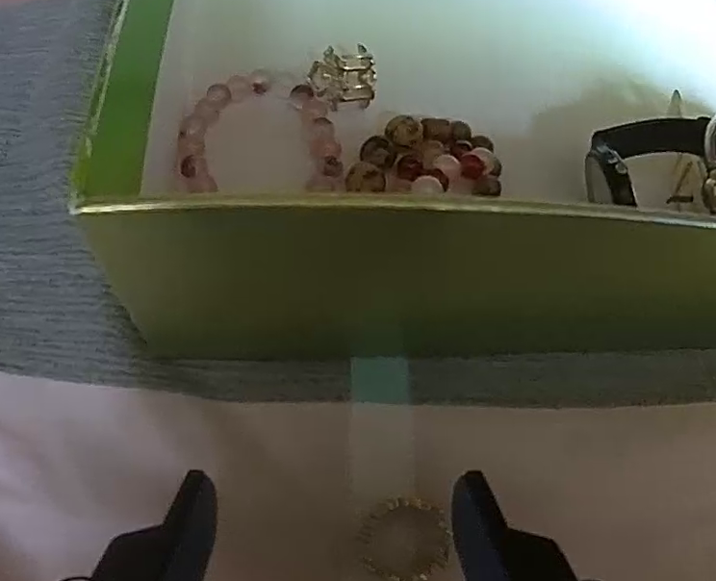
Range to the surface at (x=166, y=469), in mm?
That's 133 millimeters.
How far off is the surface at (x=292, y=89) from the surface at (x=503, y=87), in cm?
I get 7.6 centimeters.
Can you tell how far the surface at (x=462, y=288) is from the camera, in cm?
The camera is 11.5 centimeters from the surface at (x=462, y=288).
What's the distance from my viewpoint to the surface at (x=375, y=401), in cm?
About 14.7 centimeters.
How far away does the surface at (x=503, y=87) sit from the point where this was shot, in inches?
About 7.9 inches from the camera.
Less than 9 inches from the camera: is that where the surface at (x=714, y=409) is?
Yes
